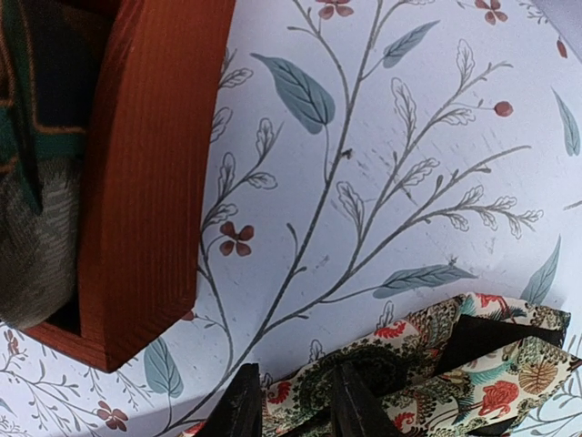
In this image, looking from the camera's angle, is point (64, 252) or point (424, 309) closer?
point (64, 252)

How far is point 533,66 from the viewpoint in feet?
0.275

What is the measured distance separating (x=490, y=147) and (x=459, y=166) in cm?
1.4

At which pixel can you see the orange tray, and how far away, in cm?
(145, 182), 6.2 cm

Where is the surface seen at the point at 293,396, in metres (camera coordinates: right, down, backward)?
(0.000, 0.059, -0.089)

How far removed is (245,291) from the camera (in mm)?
97

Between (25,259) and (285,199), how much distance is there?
0.073 metres

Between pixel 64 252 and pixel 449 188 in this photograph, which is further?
pixel 449 188

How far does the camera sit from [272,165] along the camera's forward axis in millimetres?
95

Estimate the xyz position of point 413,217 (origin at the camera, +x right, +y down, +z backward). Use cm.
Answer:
(3.7, 0.0, -9.1)

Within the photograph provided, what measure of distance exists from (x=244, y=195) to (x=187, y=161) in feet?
0.071

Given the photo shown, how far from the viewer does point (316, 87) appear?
9.2cm

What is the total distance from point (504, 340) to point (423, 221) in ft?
0.162

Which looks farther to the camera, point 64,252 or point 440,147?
point 440,147

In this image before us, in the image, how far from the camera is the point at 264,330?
0.320 feet

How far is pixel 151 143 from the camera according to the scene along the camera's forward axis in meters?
0.061

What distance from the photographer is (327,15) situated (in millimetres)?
91

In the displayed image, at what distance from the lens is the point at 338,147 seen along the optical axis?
93 mm
